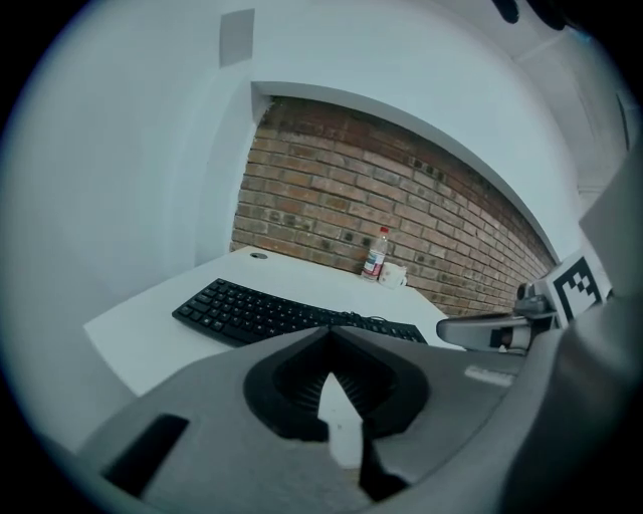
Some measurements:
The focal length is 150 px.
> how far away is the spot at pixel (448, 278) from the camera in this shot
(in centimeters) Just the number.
66.4
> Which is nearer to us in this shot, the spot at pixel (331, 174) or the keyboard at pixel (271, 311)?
keyboard at pixel (271, 311)
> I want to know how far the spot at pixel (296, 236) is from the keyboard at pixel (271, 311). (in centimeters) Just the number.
41.8
